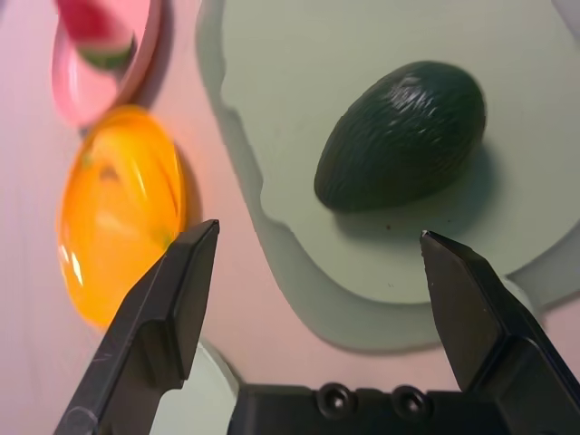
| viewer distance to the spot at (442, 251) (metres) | 0.11 |
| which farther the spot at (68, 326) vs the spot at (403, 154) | spot at (68, 326) |
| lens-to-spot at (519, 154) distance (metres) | 0.17 |
